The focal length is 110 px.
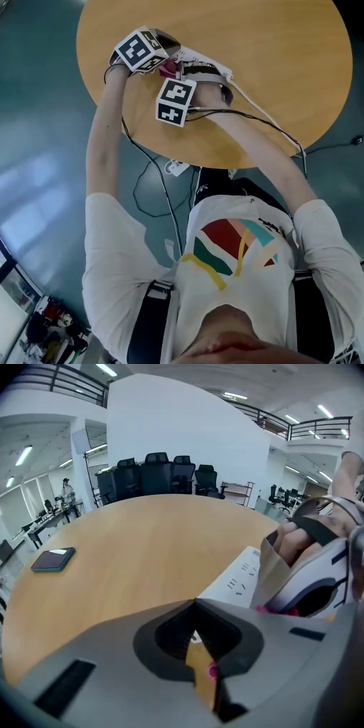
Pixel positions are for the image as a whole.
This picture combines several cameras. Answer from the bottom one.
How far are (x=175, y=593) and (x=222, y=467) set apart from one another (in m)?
2.859

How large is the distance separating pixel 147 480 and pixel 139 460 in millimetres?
1304

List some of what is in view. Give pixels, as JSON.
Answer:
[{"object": "dark phone", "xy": [53, 559]}, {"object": "power strip", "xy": [240, 577]}]

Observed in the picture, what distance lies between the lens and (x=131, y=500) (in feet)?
1.851

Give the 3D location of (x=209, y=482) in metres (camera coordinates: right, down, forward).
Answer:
(0.590, -1.442, 2.161)

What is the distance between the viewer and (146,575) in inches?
7.57

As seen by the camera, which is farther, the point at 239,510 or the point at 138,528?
the point at 239,510

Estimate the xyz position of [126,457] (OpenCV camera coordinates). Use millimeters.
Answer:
(-1401, -2118, 2048)

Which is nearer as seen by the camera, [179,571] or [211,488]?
[179,571]

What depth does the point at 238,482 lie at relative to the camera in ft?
7.276

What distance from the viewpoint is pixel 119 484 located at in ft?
5.668

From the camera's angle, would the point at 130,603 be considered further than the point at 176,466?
No

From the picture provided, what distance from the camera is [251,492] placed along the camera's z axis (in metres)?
2.331

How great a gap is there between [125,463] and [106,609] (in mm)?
2190

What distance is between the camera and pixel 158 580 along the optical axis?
0.184 meters

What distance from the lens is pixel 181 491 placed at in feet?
6.390

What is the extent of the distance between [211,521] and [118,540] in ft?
0.952

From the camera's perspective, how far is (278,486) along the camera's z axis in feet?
8.635
